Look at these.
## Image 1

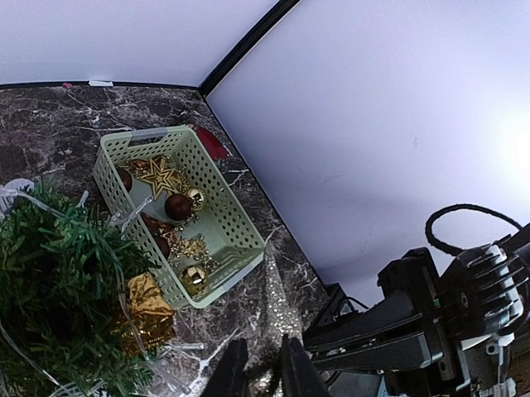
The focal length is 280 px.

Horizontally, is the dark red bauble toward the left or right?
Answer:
Left.
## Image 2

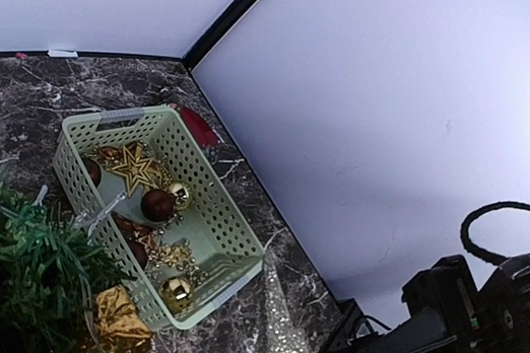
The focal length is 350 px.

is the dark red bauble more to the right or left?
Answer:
Left.
